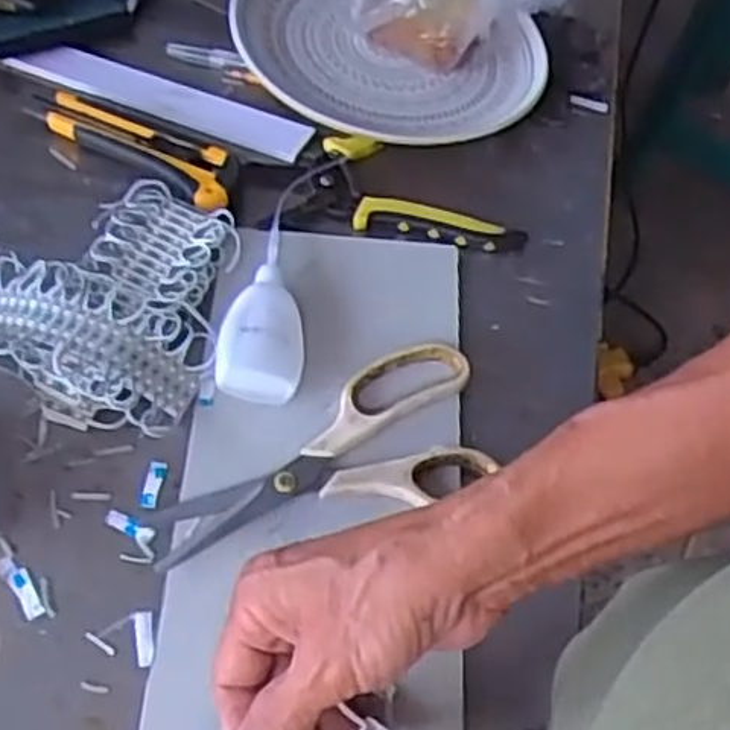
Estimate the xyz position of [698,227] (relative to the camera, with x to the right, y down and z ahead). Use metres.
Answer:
(0.515, -0.212, 1.584)

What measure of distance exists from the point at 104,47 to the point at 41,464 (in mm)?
312

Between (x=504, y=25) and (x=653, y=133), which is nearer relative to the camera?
(x=504, y=25)

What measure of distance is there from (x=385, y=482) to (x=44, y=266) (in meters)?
0.21

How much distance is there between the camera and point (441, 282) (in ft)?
1.94

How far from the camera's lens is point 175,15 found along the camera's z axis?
0.71 metres

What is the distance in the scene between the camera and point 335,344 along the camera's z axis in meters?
0.55

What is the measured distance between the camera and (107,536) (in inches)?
19.37

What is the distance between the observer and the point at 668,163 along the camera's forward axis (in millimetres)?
1587

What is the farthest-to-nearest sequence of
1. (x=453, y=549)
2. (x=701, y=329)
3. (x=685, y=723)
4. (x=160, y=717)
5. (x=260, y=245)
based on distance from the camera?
(x=701, y=329), (x=260, y=245), (x=160, y=717), (x=453, y=549), (x=685, y=723)

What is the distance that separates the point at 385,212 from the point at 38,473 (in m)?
0.25

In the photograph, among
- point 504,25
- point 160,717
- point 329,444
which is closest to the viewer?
point 160,717

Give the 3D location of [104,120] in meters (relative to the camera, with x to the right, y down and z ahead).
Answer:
(-0.161, -0.151, 0.630)

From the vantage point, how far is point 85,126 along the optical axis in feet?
2.06

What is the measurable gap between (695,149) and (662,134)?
0.200ft

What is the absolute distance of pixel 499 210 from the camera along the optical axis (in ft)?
2.04

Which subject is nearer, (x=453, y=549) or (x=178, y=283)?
(x=453, y=549)

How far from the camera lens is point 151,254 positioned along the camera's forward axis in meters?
0.57

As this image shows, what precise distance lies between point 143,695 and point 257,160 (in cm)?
33.6

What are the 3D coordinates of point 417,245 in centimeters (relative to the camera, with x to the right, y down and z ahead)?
(3.1, -7.1, 60.9)

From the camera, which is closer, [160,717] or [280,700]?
[280,700]

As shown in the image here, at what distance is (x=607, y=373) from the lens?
4.715 feet

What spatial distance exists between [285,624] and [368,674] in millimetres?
40
